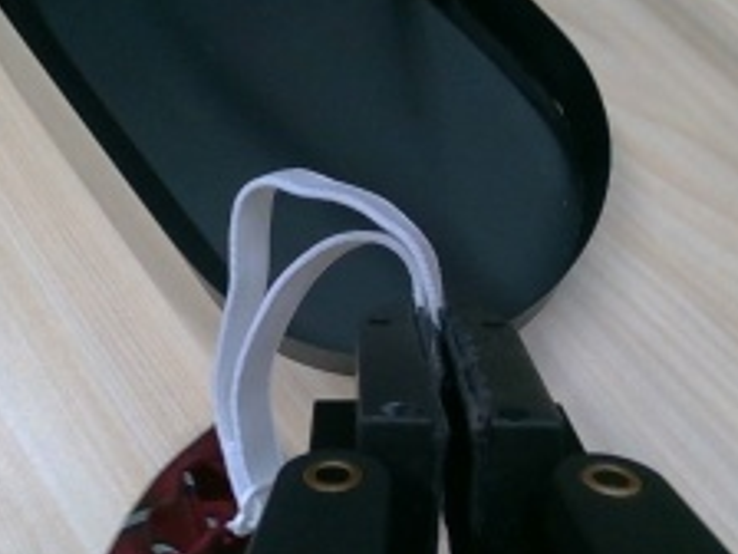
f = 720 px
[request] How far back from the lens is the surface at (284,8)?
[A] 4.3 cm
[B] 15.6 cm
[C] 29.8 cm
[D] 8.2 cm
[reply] [C]
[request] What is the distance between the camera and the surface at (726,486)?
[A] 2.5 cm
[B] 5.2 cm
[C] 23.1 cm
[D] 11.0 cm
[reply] [C]
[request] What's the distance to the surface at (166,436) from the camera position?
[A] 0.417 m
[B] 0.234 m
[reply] [B]
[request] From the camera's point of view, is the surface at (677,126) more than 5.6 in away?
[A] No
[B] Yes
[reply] [B]
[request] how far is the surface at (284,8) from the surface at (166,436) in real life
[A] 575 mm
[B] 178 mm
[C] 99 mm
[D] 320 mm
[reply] [B]
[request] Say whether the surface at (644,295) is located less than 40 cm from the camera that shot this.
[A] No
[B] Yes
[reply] [B]
